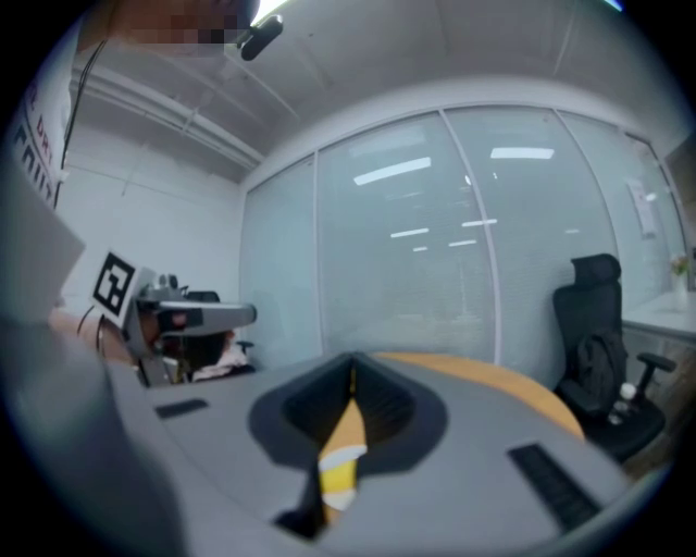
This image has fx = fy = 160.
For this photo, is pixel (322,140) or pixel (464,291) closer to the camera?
Pixel (464,291)
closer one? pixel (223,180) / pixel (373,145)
Pixel (373,145)
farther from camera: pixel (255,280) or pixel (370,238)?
Pixel (255,280)
